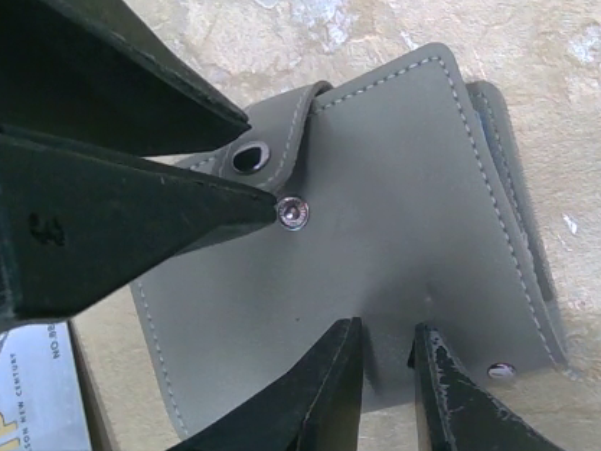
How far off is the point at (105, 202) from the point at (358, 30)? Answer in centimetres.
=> 10.6 cm
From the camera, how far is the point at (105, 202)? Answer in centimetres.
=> 9.4 cm
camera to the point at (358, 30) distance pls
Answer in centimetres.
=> 17.6 cm
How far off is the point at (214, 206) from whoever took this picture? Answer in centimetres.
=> 12.3 cm
